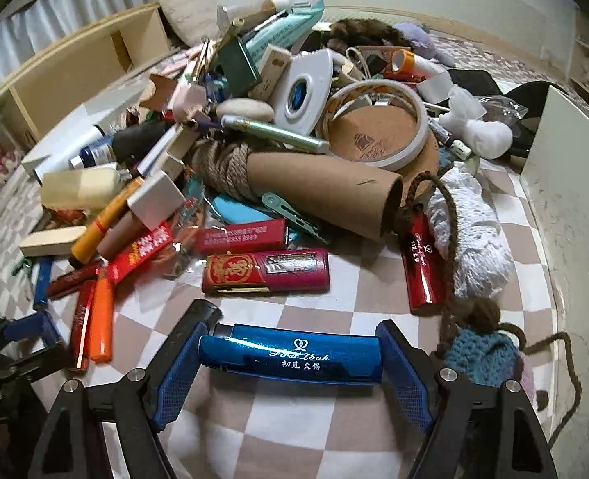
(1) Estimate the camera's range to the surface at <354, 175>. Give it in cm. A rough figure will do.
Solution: ~13 cm
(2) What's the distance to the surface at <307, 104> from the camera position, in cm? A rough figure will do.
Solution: ~17 cm
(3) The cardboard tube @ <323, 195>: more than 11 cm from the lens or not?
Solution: yes
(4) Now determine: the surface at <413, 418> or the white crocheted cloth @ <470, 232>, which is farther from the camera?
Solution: the white crocheted cloth @ <470, 232>
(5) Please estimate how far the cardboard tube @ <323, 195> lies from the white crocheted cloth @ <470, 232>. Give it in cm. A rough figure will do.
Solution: ~8 cm
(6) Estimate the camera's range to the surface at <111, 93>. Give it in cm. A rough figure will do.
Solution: ~44 cm
